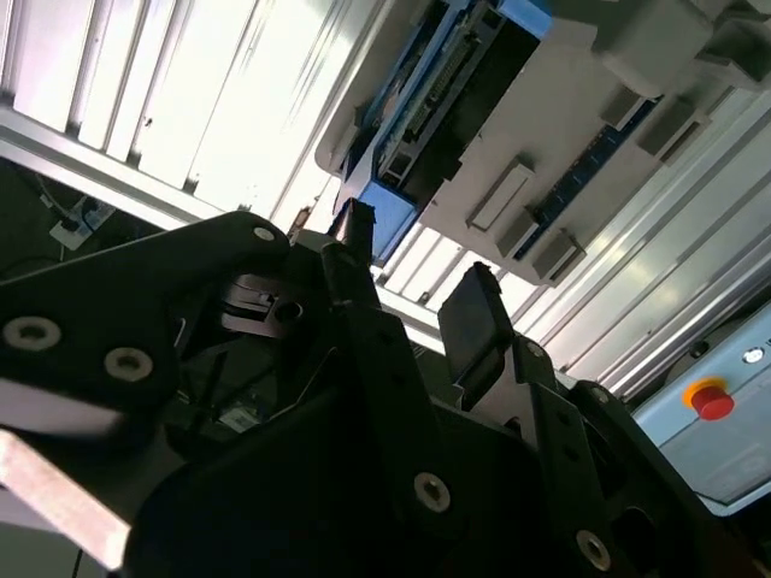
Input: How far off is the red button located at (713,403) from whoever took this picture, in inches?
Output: It's about 15.5 inches away.
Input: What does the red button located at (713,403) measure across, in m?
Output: I'd put it at 0.028 meters.
